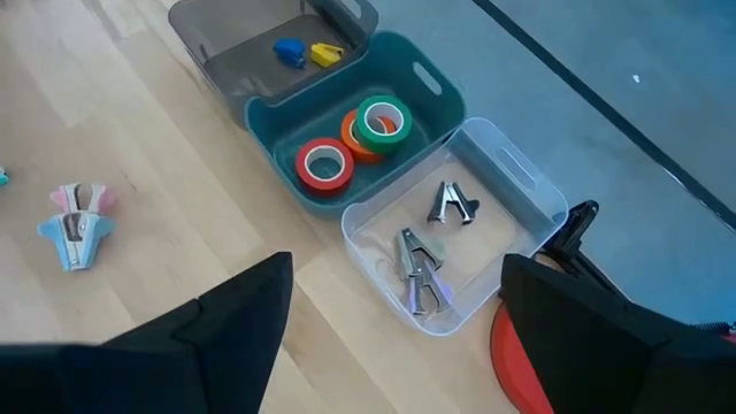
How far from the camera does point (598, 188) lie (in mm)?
1423

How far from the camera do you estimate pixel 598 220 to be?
1.38m

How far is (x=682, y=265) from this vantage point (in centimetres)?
136.5

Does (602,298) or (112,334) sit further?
(112,334)

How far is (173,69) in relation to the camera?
17.78 inches

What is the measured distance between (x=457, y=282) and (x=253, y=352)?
347 millimetres

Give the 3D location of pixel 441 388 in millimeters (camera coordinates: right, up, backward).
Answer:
(73, -178, -363)

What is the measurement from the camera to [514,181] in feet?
1.33

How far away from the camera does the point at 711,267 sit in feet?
4.52

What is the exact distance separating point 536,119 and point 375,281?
54.61 inches

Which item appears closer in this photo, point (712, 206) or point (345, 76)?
point (345, 76)

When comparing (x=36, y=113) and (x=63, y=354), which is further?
(x=36, y=113)

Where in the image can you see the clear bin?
(523,189)

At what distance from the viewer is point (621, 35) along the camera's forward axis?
1.74 m

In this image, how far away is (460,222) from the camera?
42.5 cm

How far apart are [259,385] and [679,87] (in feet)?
7.25

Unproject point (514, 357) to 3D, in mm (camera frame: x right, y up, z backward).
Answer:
(145, -147, -362)

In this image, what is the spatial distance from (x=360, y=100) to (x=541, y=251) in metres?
0.28
